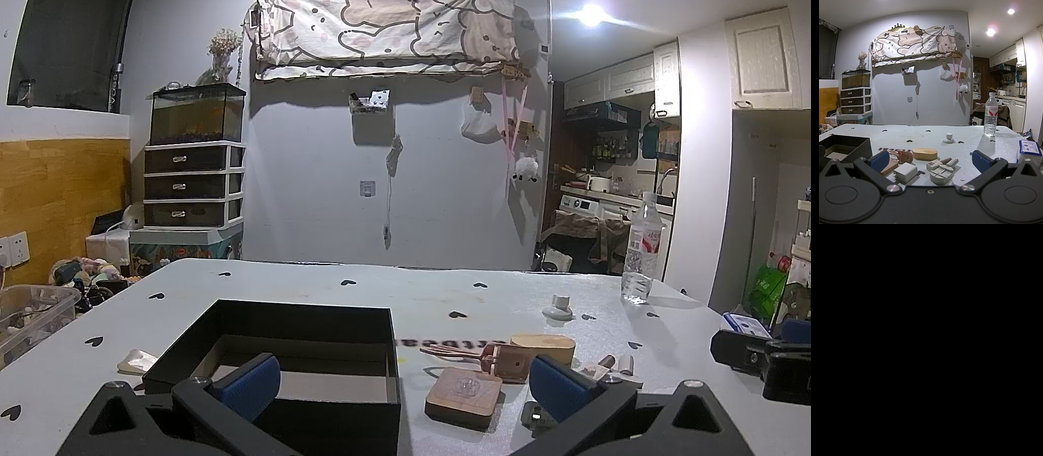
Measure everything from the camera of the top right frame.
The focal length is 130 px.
Which one's nearer, the blue-and-white tissue pack at (1030,151) or the open black box at (848,146)? Return JSON.
Answer:
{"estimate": "blue-and-white tissue pack"}
Which one's nearer, the table at (912,133) or the spot at (959,156)? Return JSON.
Answer:
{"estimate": "spot at (959,156)"}
Which one's nearer, the brown holder at (904,156) or the white knob at (949,137)? Return JSON.
Answer:
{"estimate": "brown holder"}
Which one's nearer, the small printed box at (933,164) or the white charger at (905,172)? Return JSON.
Answer:
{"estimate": "white charger"}
